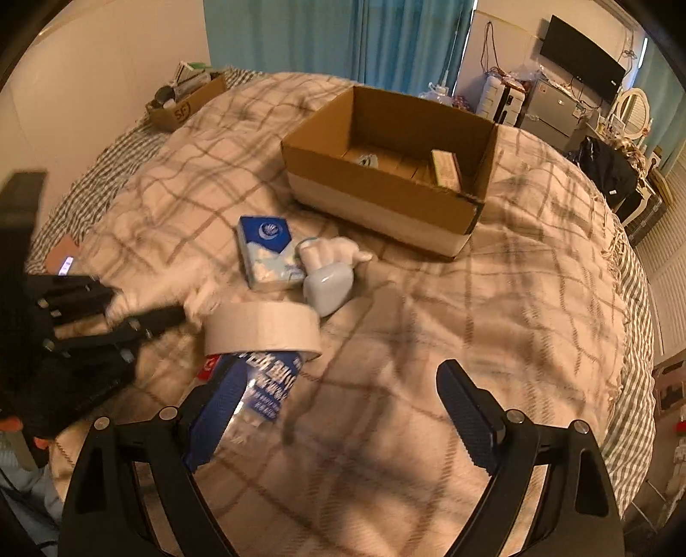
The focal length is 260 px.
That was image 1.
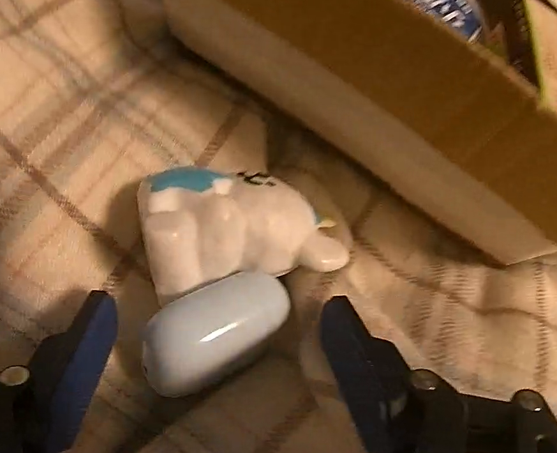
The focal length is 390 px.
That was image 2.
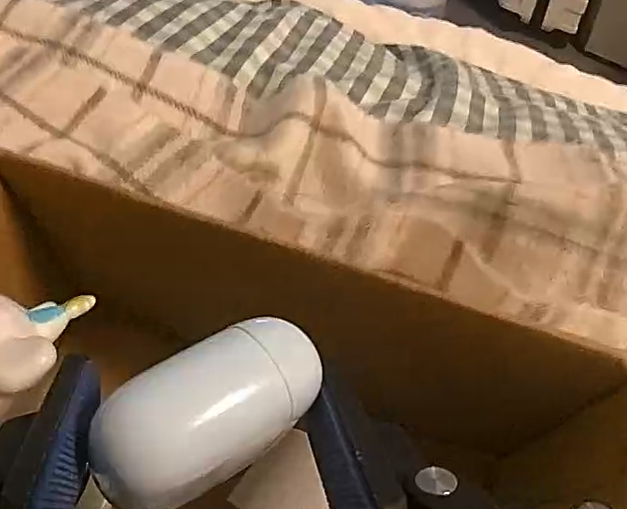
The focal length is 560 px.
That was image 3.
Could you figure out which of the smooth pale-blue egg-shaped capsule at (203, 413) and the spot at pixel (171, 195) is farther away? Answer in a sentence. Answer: Ranking the smooth pale-blue egg-shaped capsule at (203, 413) and the spot at pixel (171, 195) by depth, the farther comes out as the spot at pixel (171, 195).
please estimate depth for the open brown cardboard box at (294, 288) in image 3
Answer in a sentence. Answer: The picture puts the open brown cardboard box at (294, 288) in image 3 at a depth of 16.9cm.
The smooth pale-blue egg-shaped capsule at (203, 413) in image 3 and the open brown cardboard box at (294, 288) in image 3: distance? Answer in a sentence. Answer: The segment joining the smooth pale-blue egg-shaped capsule at (203, 413) in image 3 and the open brown cardboard box at (294, 288) in image 3 has a length of 7.6cm.
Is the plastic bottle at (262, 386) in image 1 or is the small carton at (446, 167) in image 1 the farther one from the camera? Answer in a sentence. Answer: Checking the plastic bottle at (262, 386) in image 1 against the small carton at (446, 167) in image 1, the farther from the camera turns out to be the small carton.
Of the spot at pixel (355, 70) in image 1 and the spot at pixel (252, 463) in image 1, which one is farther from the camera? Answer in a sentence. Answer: Comparing how far the spot at pixel (252, 463) in image 1 and the spot at pixel (355, 70) in image 1 are from the camera, the farther is the spot at pixel (355, 70) in image 1.
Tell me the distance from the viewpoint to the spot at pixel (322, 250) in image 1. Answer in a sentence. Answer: The z-distance from the camera to the spot at pixel (322, 250) in image 1 is 24.0cm.
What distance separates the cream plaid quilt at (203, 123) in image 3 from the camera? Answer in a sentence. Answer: From the lens, the cream plaid quilt at (203, 123) in image 3 is about 26.1cm away.
